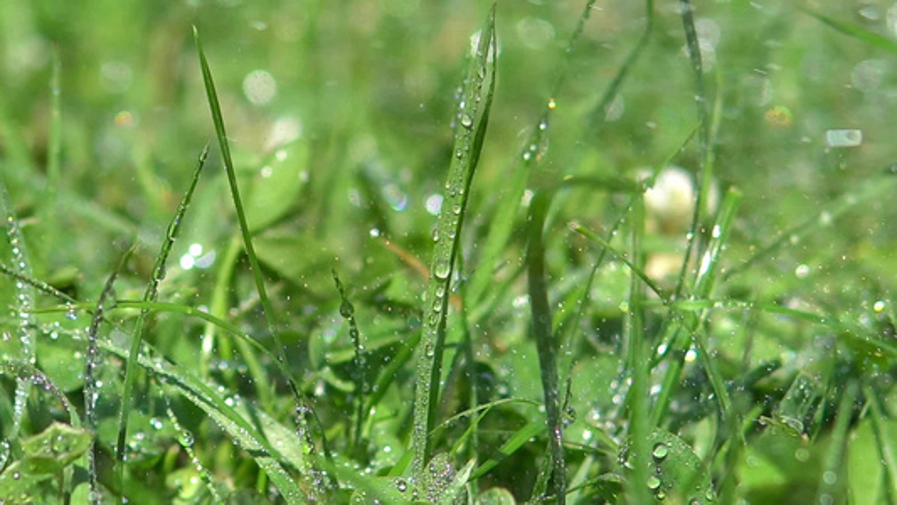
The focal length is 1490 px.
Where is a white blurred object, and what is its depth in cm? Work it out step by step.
Position in the image: (674, 201)
Edges: (655, 228), (690, 174)
Span in pixels = √((690 - 655)² + (228 - 174)²) = 64 px
Physical span ≈ 1.7 cm
Depth = focal length · physical span / span in pixels = 1490 · 1.7 / 64 = 39.6 cm
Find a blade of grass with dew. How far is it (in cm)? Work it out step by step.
Position in the image: (450, 234)
Edges: (416, 480), (493, 5)
Span in pixels = √((493 - 416)² + (480 - 5)²) = 481 px
Physical span ≈ 8.1 cm
Depth = focal length · physical span / span in pixels = 1490 · 8.1 / 481 = 25.1 cm
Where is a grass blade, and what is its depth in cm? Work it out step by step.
Position in the image: (254, 260)
Edges: (194, 27), (318, 489)
Span in pixels = √((318 - 194)² + (489 - 27)²) = 478 px
Physical span ≈ 8.3 cm
Depth = focal length · physical span / span in pixels = 1490 · 8.3 / 478 = 25.9 cm
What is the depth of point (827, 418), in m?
0.27
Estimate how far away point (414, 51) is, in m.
0.49
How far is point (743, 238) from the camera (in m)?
0.33
